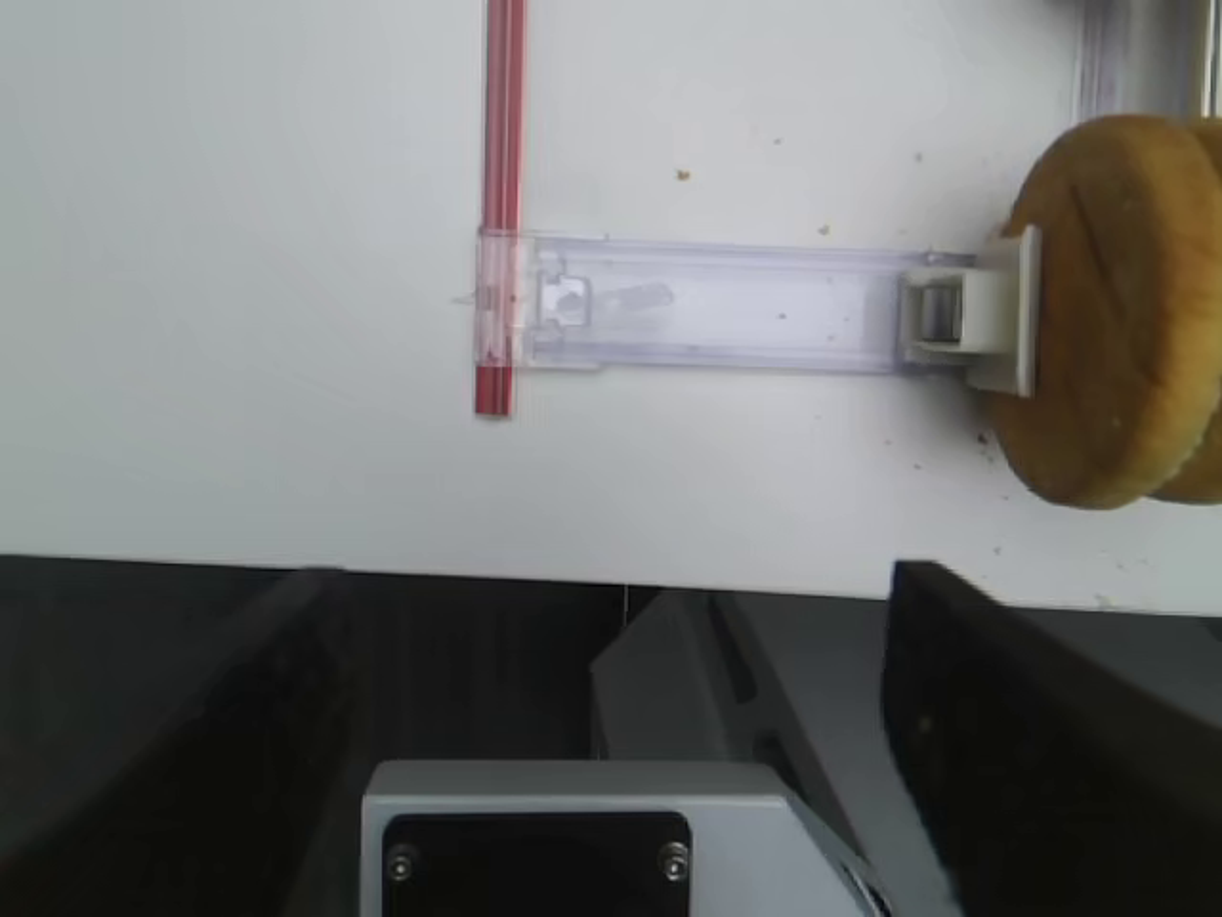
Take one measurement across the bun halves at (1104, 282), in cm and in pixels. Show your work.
Real size ≈ 8.5 cm
Edges: (1104, 117), (1104, 509)
Size in pixels = 509 − 117 = 392 px
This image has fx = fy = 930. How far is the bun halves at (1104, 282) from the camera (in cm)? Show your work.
Depth = focal length × real size / size in pixels = 930 × 8.5 / 392 = 20.2 cm
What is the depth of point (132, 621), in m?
0.821
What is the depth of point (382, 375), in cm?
27.0
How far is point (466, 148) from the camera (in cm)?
26.6
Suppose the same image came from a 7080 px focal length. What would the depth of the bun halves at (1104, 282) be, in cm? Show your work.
Depth = focal length × real size / size in pixels = 7080 × 8.5 / 392 = 153.5 cm
